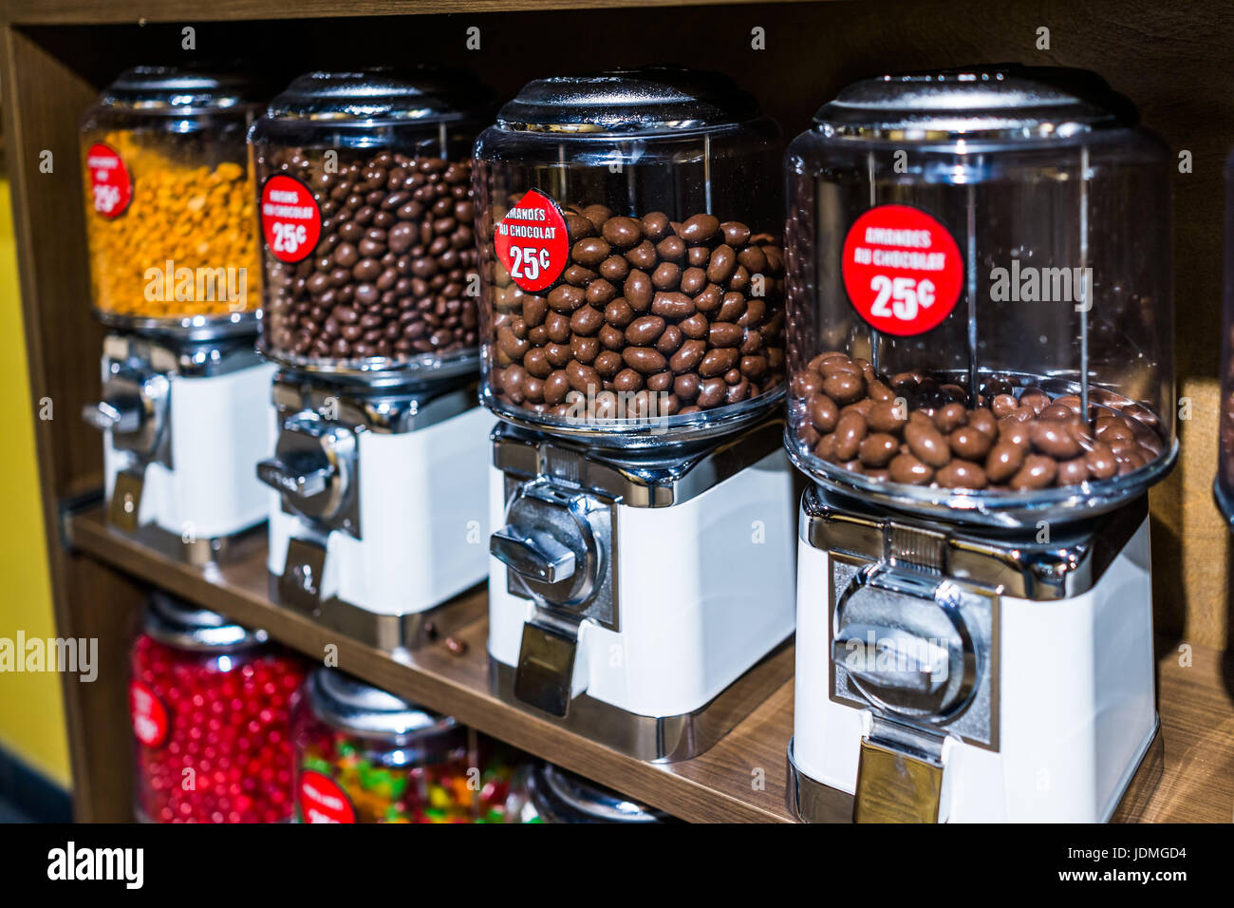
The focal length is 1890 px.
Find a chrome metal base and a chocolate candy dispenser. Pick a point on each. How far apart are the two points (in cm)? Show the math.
Chrome metal base: pixel (840, 801), depth ≈ 100.6 cm
Chocolate candy dispenser: pixel (976, 444), depth ≈ 91.9 cm
Offset across the image ≈ 19.7 cm
Depth offset = 100.6 − 91.9 = 8.7 cm
Total distance = √(offset across the image² + depth offset²) = √(19.7² + 8.7²) = 21.5 cm
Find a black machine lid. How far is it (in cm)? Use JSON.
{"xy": [978, 105], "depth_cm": 90.0}
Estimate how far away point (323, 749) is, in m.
1.297
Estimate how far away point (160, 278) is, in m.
1.313
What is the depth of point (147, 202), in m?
1.304
